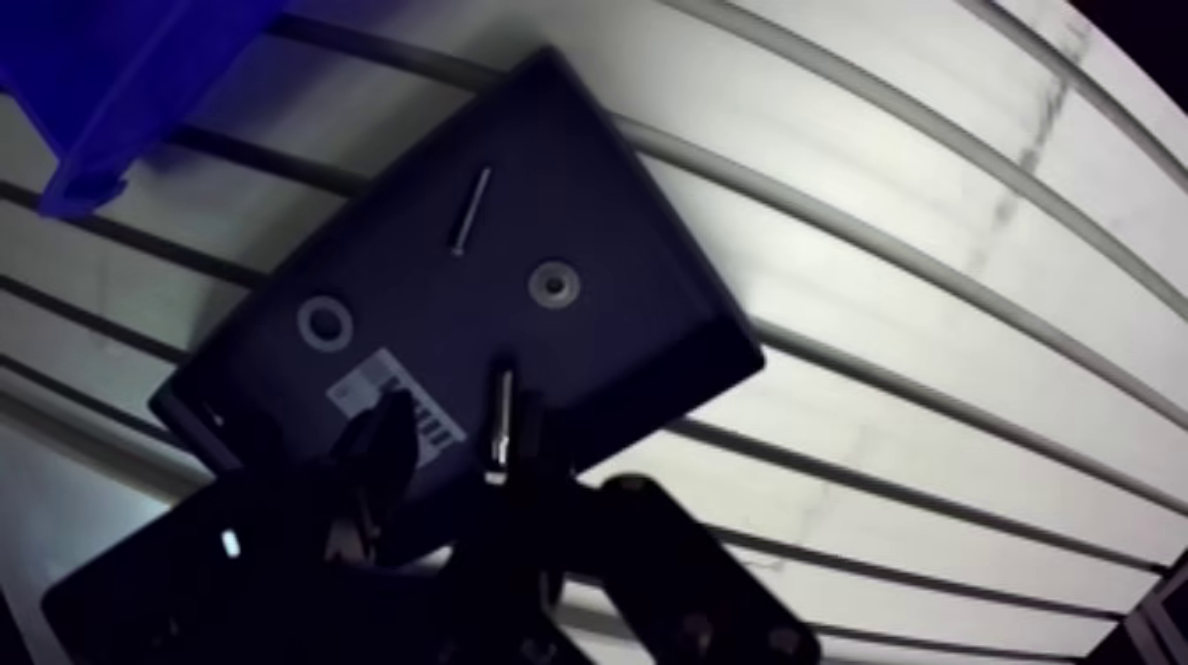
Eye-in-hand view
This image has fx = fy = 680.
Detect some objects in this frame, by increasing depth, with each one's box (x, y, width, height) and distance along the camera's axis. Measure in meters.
1. blue plastic bin: [0, 0, 285, 218], 0.195 m
2. metal washer: [529, 260, 53, 50], 0.237 m
3. metal washer: [297, 295, 57, 59], 0.238 m

